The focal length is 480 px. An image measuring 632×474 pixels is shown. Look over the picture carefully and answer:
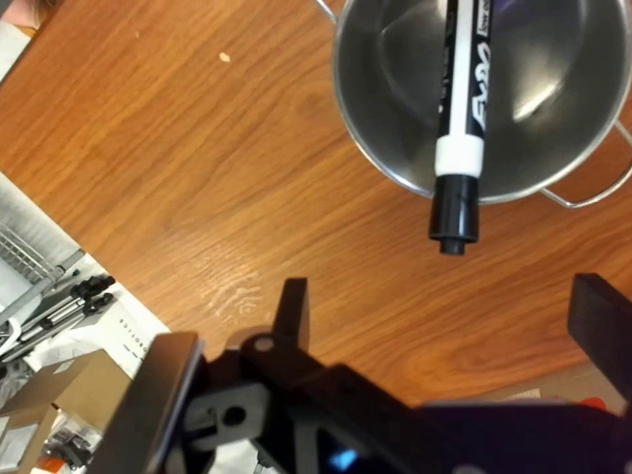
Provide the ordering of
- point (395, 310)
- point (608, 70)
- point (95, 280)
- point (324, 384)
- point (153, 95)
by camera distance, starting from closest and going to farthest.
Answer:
point (324, 384)
point (608, 70)
point (153, 95)
point (395, 310)
point (95, 280)

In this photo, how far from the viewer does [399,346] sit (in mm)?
316

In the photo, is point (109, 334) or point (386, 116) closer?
point (386, 116)

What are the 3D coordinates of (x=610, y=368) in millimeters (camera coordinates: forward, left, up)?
(130, -83, -37)

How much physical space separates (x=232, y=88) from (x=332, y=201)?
0.263 ft

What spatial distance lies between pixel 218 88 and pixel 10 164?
0.559 feet

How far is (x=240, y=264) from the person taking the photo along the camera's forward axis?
0.32 m

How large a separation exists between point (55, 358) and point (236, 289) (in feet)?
5.15

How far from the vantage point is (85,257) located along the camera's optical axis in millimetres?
1515

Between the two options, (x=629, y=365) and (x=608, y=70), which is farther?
(x=608, y=70)

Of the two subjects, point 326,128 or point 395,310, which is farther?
point 395,310

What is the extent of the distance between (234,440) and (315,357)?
23.5 cm

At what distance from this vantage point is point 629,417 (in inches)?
2.98

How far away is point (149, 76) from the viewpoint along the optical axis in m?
0.27

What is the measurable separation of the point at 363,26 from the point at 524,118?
8.1 cm

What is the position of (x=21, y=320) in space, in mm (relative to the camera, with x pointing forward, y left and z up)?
(1359, 780, -224)

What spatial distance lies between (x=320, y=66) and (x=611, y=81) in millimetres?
130

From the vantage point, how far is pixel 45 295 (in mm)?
1438

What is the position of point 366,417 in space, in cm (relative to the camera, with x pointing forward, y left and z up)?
(8.2, -0.9, -3.1)

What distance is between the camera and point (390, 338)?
0.32 metres

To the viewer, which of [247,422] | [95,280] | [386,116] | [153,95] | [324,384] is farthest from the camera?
[95,280]

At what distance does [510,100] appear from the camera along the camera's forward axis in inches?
8.23

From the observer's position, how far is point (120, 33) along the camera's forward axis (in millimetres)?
263
